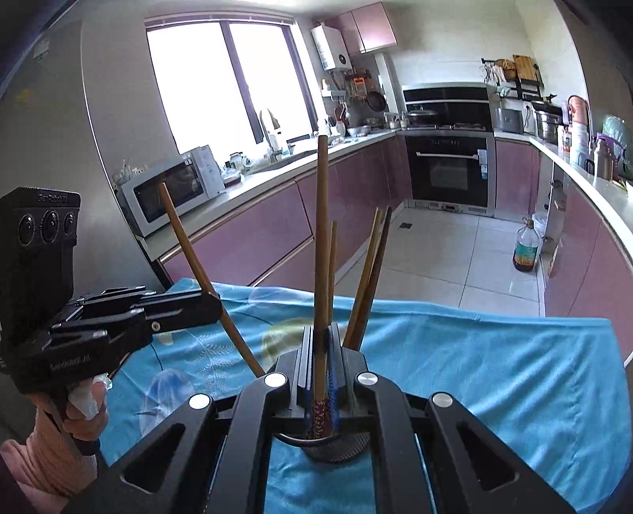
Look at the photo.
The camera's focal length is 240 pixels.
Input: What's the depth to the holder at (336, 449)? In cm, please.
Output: The holder at (336, 449) sits about 16.7 cm away.
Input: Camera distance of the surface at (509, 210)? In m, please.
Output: Roughly 1.603 m.
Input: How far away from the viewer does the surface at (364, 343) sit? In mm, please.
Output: About 300 mm.
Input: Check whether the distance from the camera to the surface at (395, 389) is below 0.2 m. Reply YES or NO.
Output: YES
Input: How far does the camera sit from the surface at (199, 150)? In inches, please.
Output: Roughly 32.9 in.
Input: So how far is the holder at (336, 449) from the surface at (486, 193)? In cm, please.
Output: Estimated: 226.0 cm.
